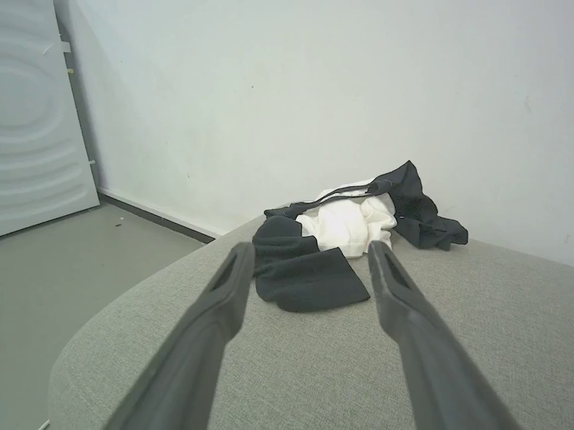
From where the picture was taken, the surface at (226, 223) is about 42.6 inches away.
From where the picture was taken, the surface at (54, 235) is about 50.5 inches away.
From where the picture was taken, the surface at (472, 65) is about 19.8 inches away.
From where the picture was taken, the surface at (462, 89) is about 20.7 inches away.
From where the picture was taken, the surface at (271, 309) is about 12.8 inches away.
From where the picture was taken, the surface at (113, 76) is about 44.4 inches away.
